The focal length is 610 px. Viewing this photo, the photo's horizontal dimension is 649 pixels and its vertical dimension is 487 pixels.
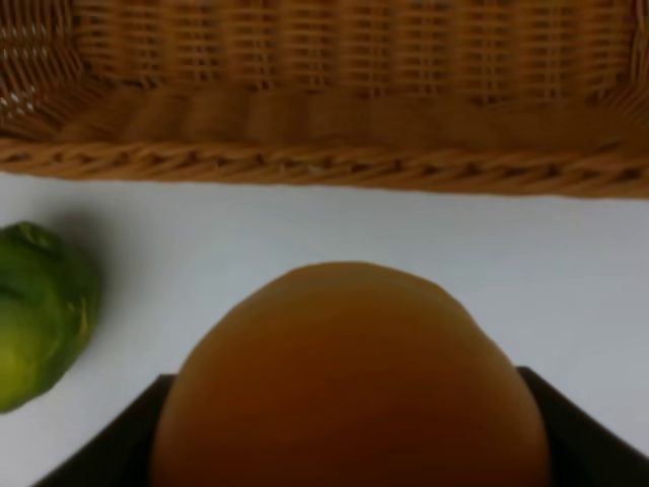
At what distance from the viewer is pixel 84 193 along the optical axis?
0.285m

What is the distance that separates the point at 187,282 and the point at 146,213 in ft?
0.122

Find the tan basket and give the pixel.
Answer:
(325, 113)

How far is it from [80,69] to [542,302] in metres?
0.231

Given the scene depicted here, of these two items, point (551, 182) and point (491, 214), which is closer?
point (551, 182)

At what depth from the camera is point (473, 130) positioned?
23.5 cm

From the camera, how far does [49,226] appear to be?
0.288 metres

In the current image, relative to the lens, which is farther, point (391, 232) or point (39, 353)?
point (391, 232)

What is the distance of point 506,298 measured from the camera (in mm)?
285

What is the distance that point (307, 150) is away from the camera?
0.697ft

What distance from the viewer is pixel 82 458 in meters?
0.102

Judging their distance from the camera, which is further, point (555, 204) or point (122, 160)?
point (555, 204)

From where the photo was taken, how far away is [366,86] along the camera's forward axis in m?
0.265

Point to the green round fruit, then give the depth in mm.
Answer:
[40,310], 238 mm

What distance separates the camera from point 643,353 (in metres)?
0.286

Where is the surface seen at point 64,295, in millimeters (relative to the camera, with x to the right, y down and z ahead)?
(-104, 19, 247)

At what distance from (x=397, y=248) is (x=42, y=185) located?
166 mm

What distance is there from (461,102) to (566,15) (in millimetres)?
54

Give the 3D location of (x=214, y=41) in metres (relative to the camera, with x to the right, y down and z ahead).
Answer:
(-0.047, -0.090, 0.266)
